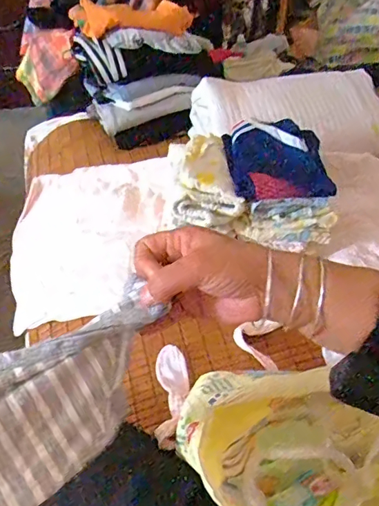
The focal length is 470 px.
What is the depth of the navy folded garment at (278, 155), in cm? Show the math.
Opposite edges: (222, 136), (335, 194)
Real size ~ 21.5 cm
Apparent size = sqrt((335 - 222)**2 + (194 - 136)**2) = 127 px
Depth = focal length * real size / apparent size = 470 * 21.5 / 127 = 79.6 cm
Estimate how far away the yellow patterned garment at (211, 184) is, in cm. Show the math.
Opposite edges: (208, 135), (208, 228)
Real size ~ 15.4 cm
Apparent size = 228 - 135 = 93 px
Depth = focal length * real size / apparent size = 470 * 15.4 / 93 = 77.8 cm
